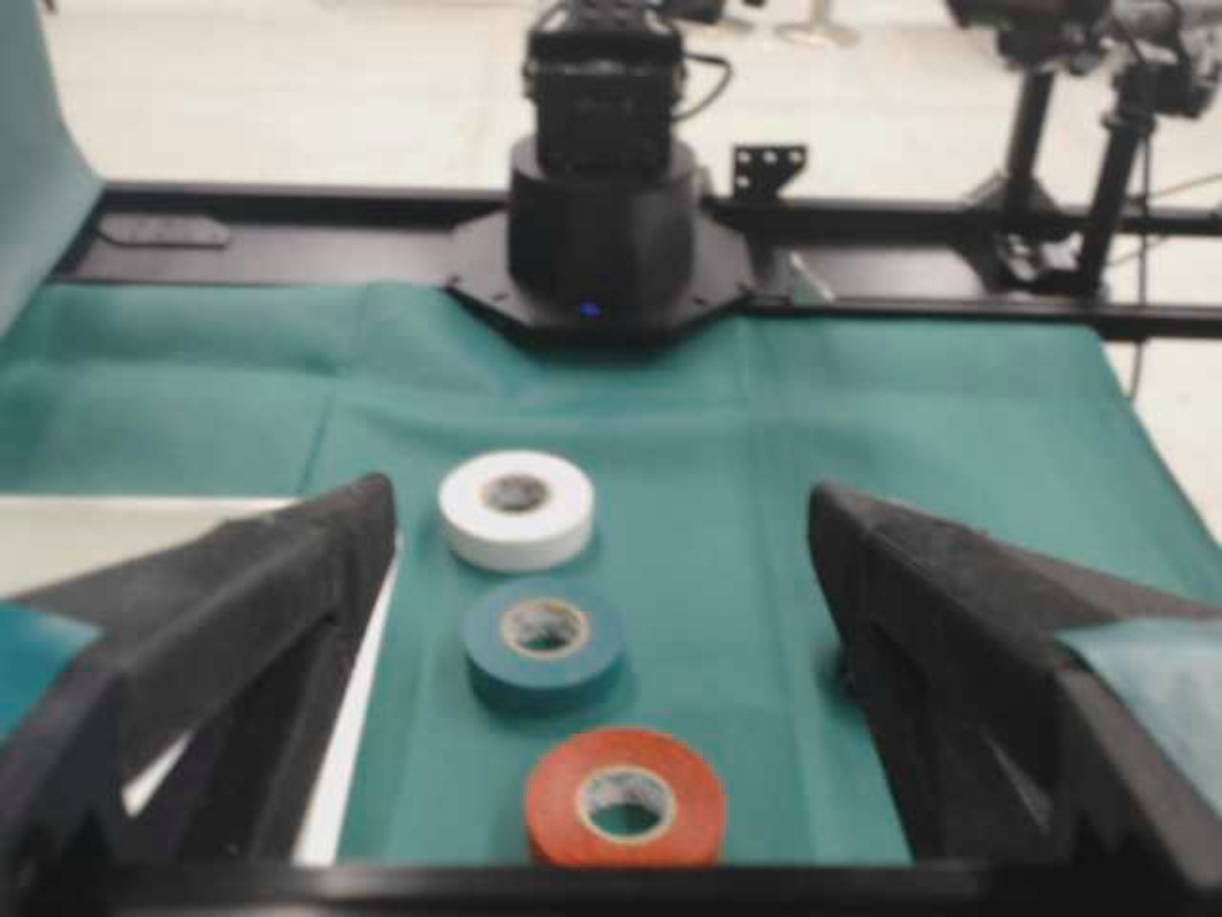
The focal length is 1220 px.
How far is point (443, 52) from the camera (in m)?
3.77
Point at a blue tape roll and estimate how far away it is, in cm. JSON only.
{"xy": [541, 639], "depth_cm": 54.8}
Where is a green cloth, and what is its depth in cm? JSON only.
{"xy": [146, 390], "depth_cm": 71.9}
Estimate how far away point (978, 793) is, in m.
0.13
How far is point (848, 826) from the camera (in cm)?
46.8
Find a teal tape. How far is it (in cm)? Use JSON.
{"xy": [41, 644], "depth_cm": 9.7}
